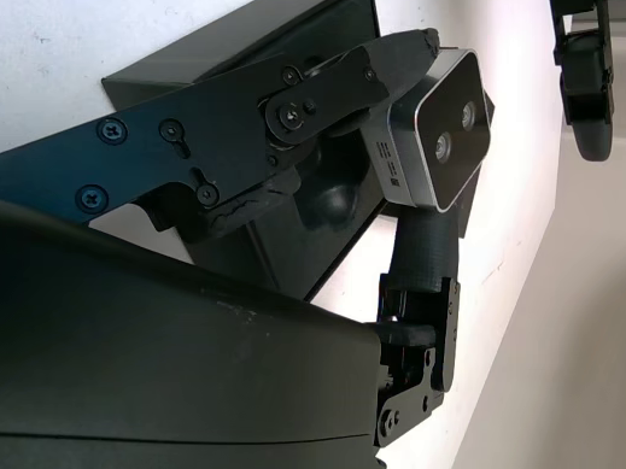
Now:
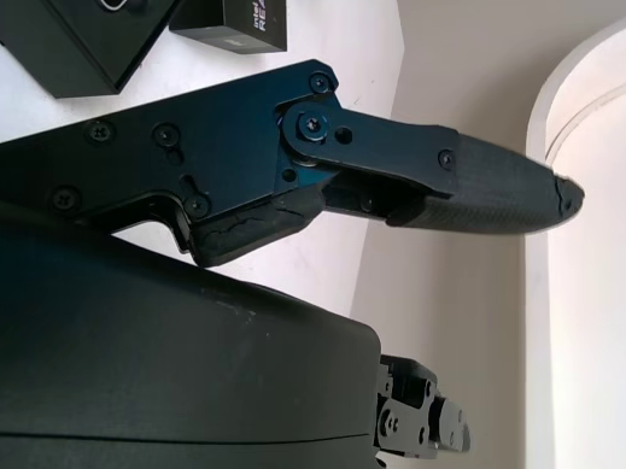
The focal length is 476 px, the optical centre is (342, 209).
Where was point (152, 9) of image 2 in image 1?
[354, 218]
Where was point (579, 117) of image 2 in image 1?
out of view
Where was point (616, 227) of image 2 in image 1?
out of view
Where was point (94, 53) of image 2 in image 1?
[283, 278]
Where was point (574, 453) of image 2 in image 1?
out of view
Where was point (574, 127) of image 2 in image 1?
out of view
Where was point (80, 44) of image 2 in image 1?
[271, 268]
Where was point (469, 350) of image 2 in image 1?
out of view
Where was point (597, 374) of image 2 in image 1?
out of view
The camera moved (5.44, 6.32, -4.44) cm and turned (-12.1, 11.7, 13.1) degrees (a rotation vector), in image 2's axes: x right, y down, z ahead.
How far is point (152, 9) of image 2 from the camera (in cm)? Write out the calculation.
In image 1: (354, 218)
Lens distortion: small
With the camera's turn undone = (354, 218) rotated by (12.1, -11.7, -13.1) degrees = (246, 125)
Disparity in y = 125 - 9 = 116 px
Pixels from centre = 125 - 209 = -84 px
Depth = (focal length * move down - pixels from centre * move ahead) / disparity = (476 * 6.32 - (-84) * (-4.44)) / 116 = (3008.32 - 372.96) / 116 = 2635.36 / 116 = 22.7 cm
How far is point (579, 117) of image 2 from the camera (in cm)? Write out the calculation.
In image 1: out of view, so can't triangulate
Depth by eye ≈ 79.9 cm
